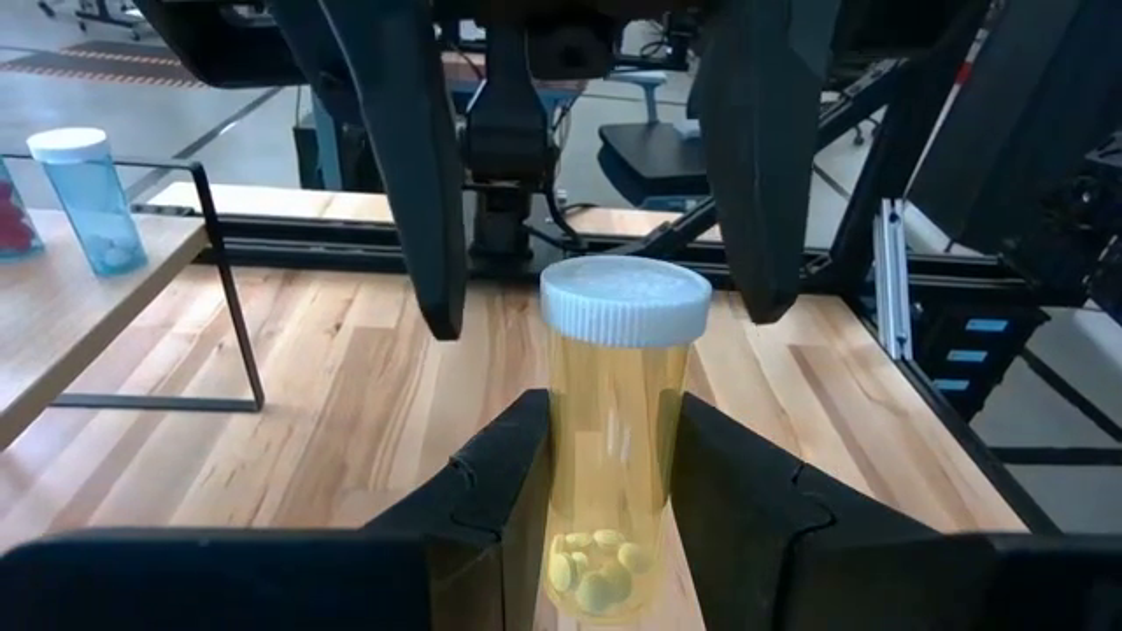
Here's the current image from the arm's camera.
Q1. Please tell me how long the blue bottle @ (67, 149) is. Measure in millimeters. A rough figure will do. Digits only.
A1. 64

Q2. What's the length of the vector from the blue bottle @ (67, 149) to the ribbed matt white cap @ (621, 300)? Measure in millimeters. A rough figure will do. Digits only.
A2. 272

